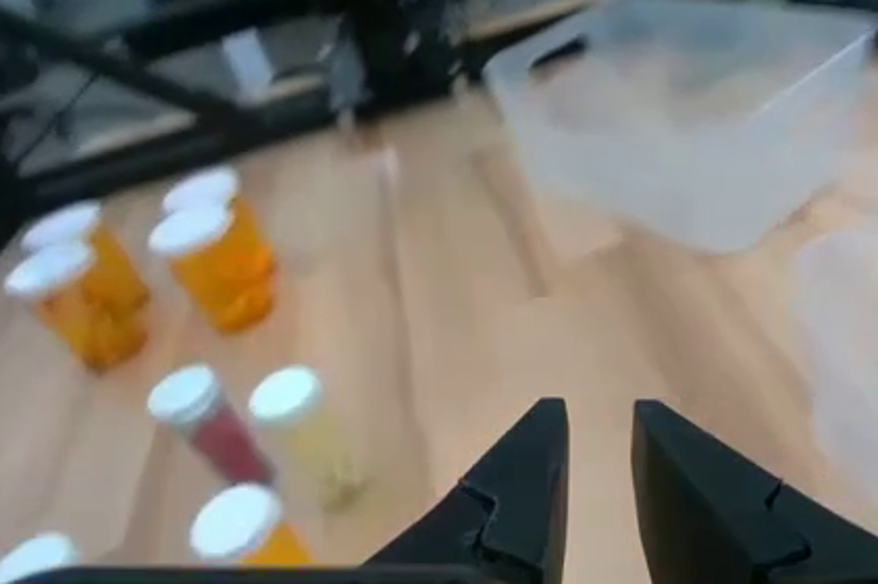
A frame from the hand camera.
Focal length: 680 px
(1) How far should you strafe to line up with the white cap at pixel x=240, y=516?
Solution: left by 10.8 cm
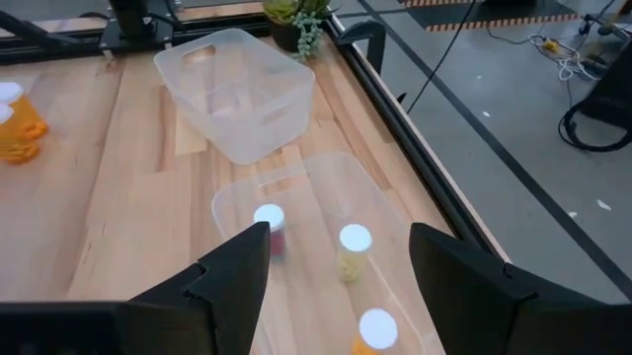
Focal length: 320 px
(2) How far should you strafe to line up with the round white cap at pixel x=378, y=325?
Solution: right by 3.4 cm
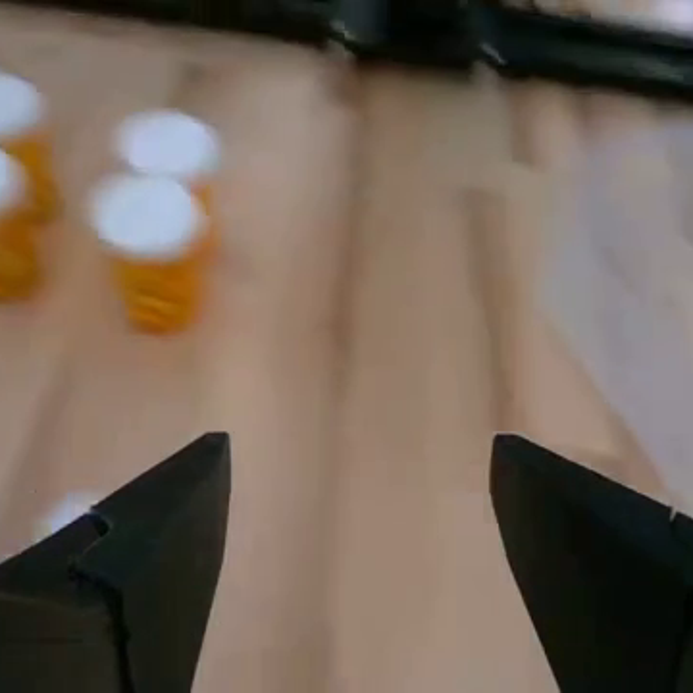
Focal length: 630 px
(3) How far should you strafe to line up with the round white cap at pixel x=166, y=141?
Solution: left by 7.8 cm
